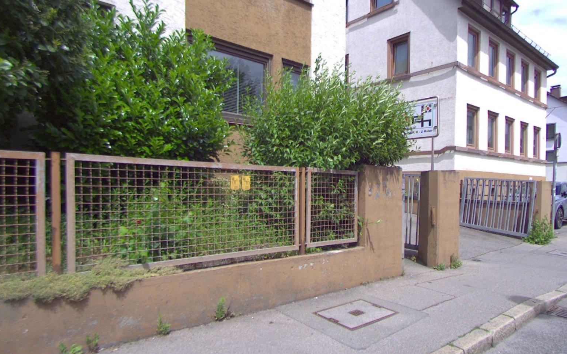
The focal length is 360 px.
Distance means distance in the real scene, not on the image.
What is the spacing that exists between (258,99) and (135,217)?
2.50 meters

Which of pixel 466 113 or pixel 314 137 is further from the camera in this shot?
pixel 466 113

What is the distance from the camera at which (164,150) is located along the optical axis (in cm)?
435

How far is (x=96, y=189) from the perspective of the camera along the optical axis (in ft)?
13.5

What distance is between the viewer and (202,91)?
435cm

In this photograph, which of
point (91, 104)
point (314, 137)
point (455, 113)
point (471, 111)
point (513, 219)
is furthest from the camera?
point (471, 111)

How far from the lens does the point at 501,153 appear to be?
14713 mm

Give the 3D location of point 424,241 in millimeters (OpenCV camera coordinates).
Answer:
(2624, 1154, 6606)

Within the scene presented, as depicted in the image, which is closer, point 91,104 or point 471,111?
point 91,104

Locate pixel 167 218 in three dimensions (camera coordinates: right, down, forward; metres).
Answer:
(-1.31, 0.45, 4.19)

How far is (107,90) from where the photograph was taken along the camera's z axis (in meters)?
4.16

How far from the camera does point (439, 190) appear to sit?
20.0 ft

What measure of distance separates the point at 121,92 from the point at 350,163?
10.2ft

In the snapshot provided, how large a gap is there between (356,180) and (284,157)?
1.03 m

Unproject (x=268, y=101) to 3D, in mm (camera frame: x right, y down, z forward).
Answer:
(-207, -1004, 5097)

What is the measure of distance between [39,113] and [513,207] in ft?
37.7

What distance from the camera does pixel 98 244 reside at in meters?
3.89

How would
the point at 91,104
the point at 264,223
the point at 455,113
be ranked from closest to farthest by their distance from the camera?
the point at 91,104 → the point at 264,223 → the point at 455,113

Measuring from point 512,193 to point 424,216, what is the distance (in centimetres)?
523

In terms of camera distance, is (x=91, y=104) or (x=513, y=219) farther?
(x=513, y=219)

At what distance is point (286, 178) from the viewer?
475 cm

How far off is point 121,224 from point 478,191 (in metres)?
13.3

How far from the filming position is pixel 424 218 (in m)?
6.60
